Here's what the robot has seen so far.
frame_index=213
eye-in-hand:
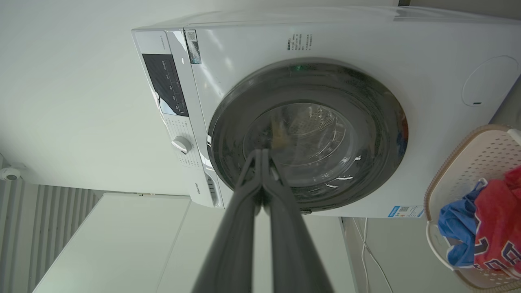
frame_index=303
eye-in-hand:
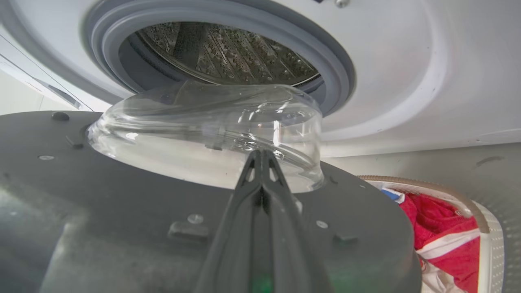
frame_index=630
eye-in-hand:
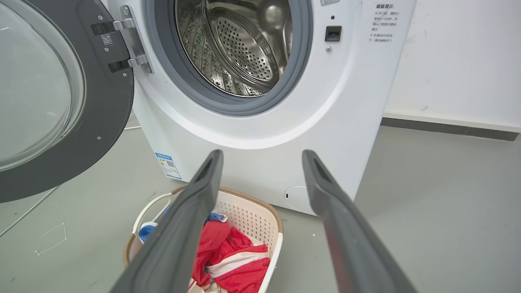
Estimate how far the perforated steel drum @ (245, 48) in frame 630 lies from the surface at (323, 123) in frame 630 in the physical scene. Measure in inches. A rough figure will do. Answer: about 20 inches
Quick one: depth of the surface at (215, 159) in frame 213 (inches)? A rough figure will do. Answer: about 21 inches
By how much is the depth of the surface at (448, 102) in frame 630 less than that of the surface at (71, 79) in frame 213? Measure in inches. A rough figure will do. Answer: 13 inches
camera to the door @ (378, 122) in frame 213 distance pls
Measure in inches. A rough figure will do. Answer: about 17 inches
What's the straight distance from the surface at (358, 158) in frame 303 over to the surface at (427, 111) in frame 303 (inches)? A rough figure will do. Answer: about 15 inches
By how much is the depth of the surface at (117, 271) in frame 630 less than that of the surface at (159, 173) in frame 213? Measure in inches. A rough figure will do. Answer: 41 inches
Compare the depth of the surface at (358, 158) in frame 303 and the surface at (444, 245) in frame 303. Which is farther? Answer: the surface at (358, 158) in frame 303
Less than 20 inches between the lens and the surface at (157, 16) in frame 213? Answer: nope
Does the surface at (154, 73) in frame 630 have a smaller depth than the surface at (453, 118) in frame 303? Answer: nope
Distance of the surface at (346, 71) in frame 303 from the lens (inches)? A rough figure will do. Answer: about 8 inches
